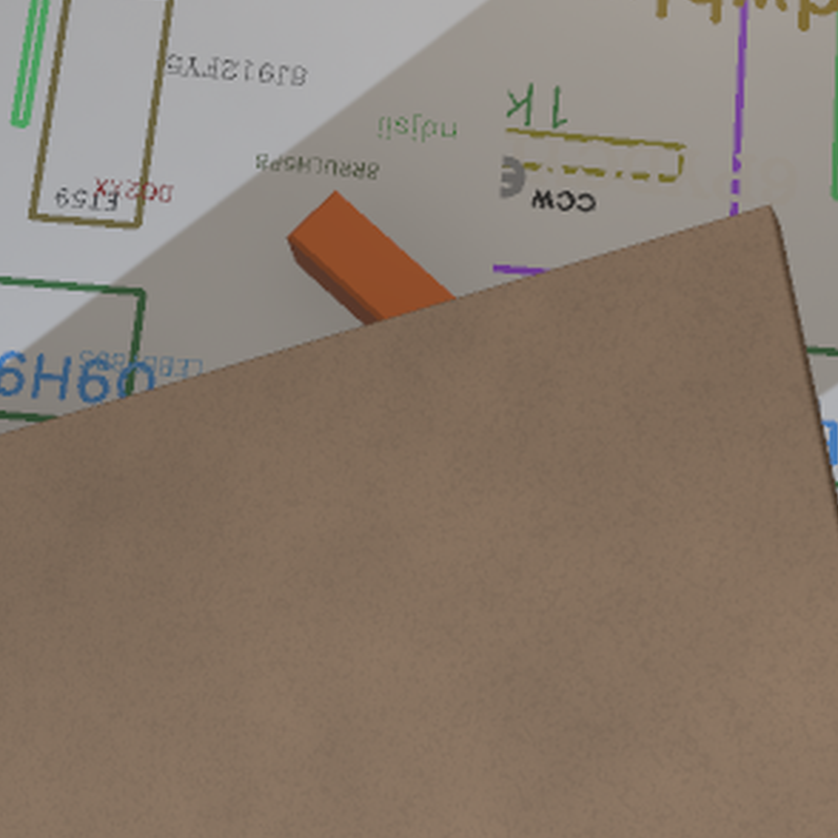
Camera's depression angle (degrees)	75
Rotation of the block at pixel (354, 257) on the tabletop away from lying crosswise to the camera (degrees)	44
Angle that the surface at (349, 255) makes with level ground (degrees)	0
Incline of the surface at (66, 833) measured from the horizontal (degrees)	23
